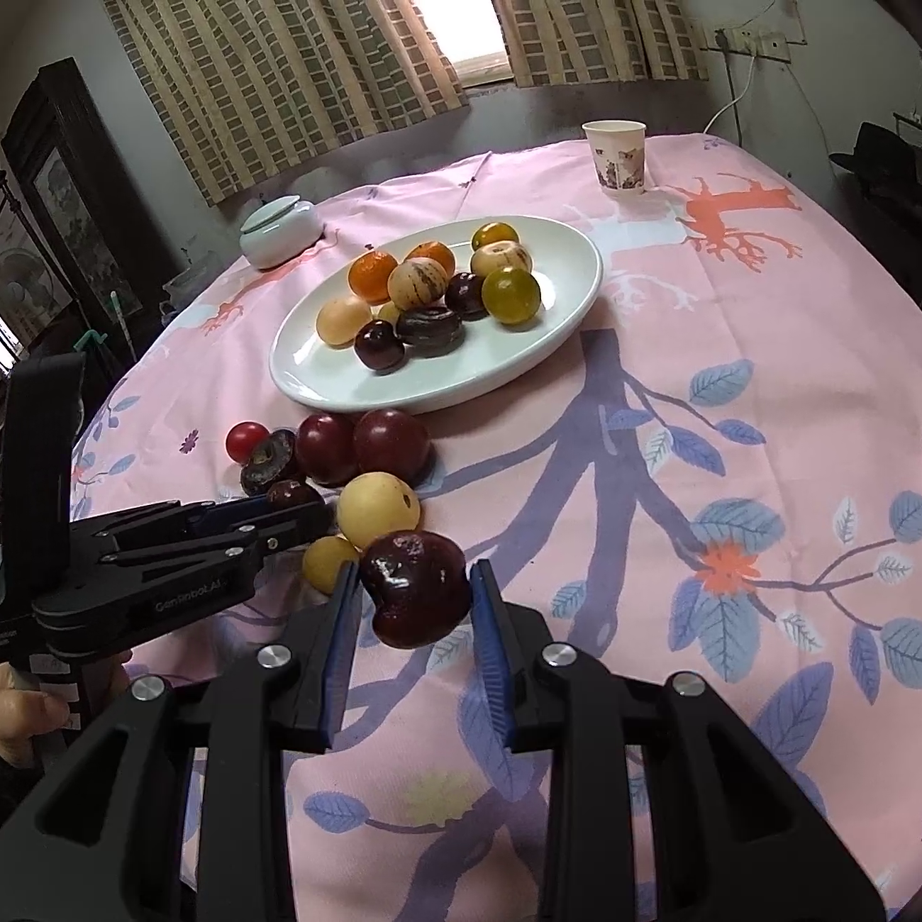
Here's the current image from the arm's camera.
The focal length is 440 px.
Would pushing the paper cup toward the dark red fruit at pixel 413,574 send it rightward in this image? No.
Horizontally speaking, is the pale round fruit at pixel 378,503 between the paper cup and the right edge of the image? No.
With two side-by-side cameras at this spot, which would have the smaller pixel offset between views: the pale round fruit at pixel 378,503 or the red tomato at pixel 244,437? The red tomato.
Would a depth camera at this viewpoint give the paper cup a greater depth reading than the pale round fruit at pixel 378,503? Yes.
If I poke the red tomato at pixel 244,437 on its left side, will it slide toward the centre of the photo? Yes.
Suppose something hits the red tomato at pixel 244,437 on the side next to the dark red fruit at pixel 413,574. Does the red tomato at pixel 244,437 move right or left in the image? Left.
